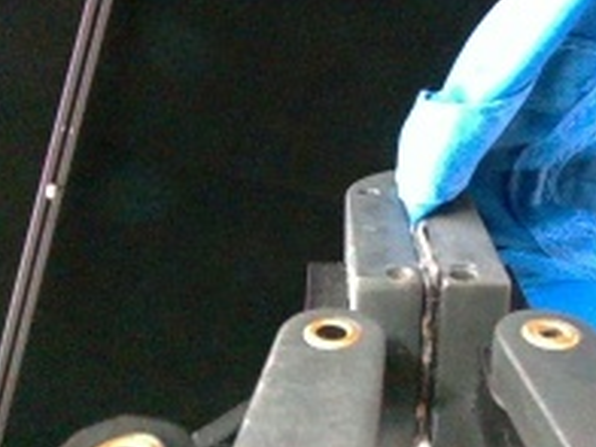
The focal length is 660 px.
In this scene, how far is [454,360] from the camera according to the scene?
0.084 meters

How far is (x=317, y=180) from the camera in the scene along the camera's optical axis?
51.89 inches

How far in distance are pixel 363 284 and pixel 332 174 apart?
124.3 centimetres

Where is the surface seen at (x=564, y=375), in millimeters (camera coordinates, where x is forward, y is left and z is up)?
(65, -27, -15)

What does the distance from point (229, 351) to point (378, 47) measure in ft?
2.233

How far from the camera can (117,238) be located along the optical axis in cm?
124.2

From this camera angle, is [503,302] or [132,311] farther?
[132,311]

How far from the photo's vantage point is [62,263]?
1.223 meters

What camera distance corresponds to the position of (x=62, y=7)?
3.580ft

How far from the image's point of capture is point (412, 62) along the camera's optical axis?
4.228 ft

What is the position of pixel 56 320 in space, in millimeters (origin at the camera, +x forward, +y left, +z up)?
(1252, 439, -176)

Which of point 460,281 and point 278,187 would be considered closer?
point 460,281

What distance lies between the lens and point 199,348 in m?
1.357

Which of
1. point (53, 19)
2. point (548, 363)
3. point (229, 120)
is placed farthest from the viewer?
point (229, 120)

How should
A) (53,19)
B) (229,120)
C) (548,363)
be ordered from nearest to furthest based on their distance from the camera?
(548,363), (53,19), (229,120)

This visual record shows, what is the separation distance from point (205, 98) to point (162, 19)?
0.511ft

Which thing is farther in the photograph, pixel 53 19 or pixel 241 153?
pixel 241 153

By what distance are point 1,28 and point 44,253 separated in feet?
1.250

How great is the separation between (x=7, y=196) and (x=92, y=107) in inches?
8.15

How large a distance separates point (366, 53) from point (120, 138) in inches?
19.17

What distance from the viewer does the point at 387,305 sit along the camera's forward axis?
0.276 feet

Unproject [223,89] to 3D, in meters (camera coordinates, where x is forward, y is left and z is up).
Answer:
(1.215, 0.135, 0.247)

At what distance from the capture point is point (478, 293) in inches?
3.20
